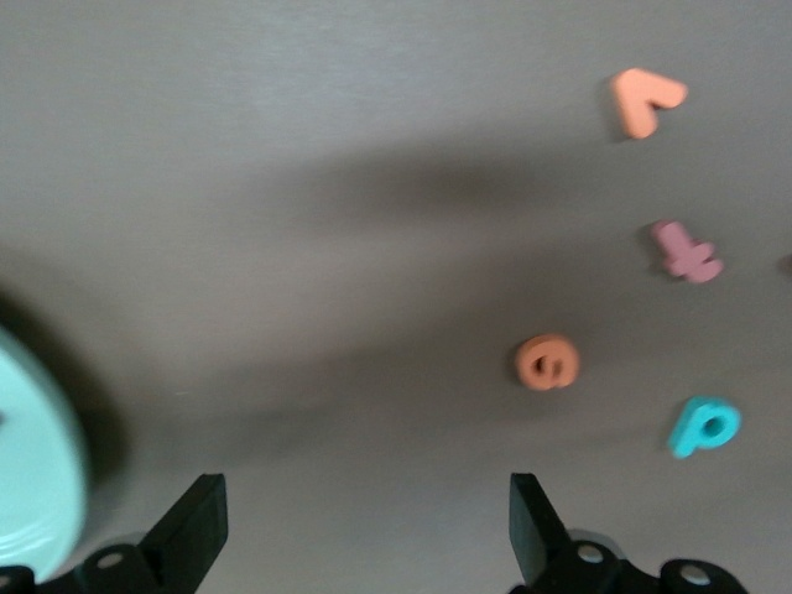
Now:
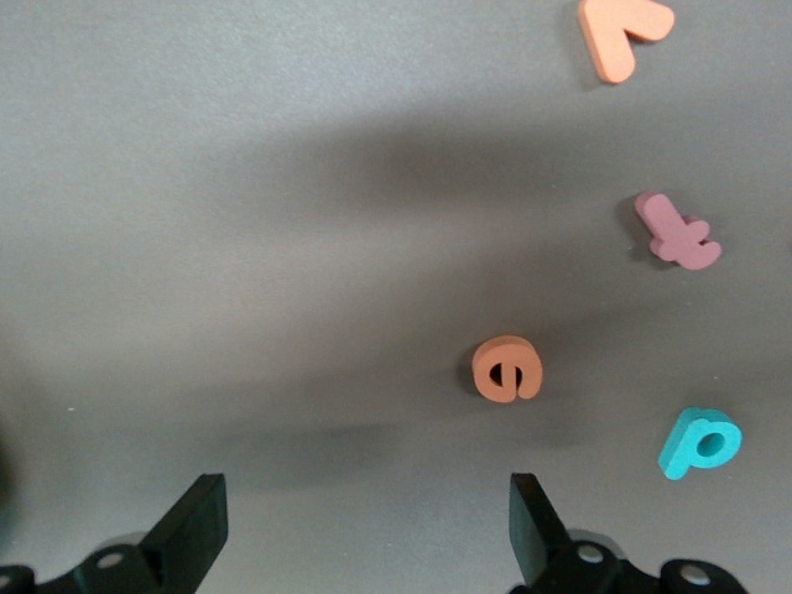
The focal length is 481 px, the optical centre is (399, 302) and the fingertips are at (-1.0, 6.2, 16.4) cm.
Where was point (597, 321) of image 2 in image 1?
[619, 323]
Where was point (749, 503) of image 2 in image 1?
[746, 478]
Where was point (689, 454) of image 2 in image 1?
[695, 436]
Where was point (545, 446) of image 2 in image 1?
[575, 428]
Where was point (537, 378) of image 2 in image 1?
[573, 369]
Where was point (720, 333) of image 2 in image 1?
[721, 334]
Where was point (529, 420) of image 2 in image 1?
[563, 405]
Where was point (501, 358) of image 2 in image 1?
[543, 353]
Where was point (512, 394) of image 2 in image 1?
[551, 382]
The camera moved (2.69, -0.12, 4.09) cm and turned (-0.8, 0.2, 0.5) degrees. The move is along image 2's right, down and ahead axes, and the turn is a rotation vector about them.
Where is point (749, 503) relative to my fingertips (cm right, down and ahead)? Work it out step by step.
Same point in image 1: (746, 478)
Lens distortion: small
Without the rotation = (746, 478) rotated by (0.8, -0.2, -0.5) degrees = (743, 467)
Disparity in y = 467 - 503 = -36 px
Pixels from centre = 467 - 302 = 165 px
Depth = (focal length × move down - pixels from centre × move ahead) / disparity = (481 × (-0.12) - 165 × 4.09) / (-36) = (-57.72 - 674.85) / (-36) = -732.57 / (-36) = 20.3 cm
Right of the camera ≈ 14.9 cm
Down from the camera ≈ 8.6 cm
From the fingertips = (right, down, depth) - fingertips = (14.9, 8.6, 20.3) - (-1.0, 6.2, 16.4) = (15.9, 2.4, 3.9) cm
Between the fingers? no
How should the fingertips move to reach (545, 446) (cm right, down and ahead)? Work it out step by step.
Same point in image 1: (575, 428)
Lens distortion: small
Without the rotation = (575, 428) rotated by (0.8, -0.2, -0.5) degrees = (574, 419)
Disparity in x = 574 - 545 = 29 px
Pixels from centre = 574 - 399 = 175 px
Depth = (focal length × move right - pixels from centre × move ahead) / disparity = (481 × 2.69 - 175 × 4.09) / 29 = (1293.89 - 715.75) / 29 = 578.14 / 29 = 19.9 cm
Right of the camera = (x - centre x) × depth / focal length = (545 - 399) × 19.9 / 481 = 6.0 cm
Down from the camera = (y - centre y) × depth / focal length = (446 - 302) × 19.9 / 481 = 6.0 cm
From the fingertips = (right, down, depth) - fingertips = (6.0, 6.0, 19.9) - (-1.0, 6.2, 16.4) = (7.0, -0.2, 3.5) cm
Between the fingers? no
